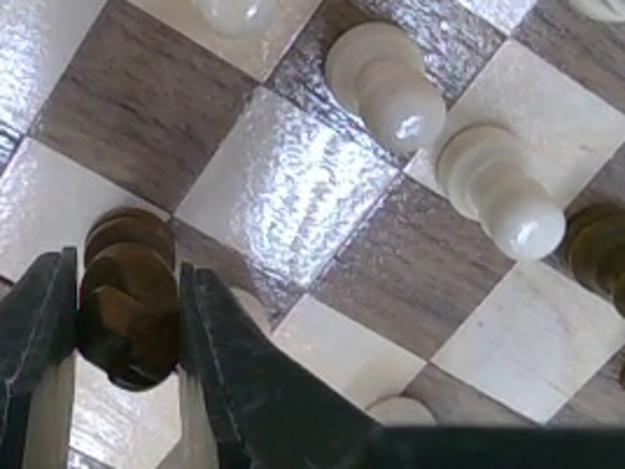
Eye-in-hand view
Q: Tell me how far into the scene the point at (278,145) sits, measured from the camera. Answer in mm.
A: 164 mm
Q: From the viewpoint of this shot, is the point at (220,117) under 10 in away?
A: Yes
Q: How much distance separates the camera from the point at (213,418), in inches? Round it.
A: 3 in
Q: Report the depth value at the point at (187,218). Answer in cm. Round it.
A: 17 cm
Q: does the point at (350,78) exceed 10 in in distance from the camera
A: No
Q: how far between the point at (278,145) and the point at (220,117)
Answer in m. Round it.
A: 0.01 m
